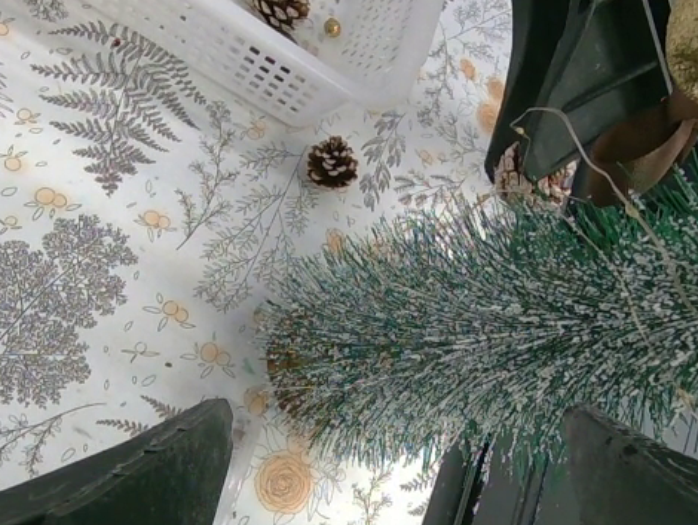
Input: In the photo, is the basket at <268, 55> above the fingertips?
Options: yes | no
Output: yes
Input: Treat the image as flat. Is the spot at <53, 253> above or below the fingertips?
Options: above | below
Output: above
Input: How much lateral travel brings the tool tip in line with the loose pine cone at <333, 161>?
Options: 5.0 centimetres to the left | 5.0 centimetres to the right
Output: 5.0 centimetres to the left
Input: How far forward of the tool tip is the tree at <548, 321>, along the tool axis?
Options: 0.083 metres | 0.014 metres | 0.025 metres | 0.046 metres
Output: 0.046 metres
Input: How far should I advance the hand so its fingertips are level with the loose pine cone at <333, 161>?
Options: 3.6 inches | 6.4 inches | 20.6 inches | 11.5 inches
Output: 11.5 inches
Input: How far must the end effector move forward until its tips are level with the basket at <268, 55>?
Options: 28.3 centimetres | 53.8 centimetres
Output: 28.3 centimetres
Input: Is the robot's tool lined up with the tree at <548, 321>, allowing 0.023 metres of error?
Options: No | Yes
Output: No
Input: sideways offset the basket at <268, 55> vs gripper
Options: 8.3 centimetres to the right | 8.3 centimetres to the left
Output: 8.3 centimetres to the left
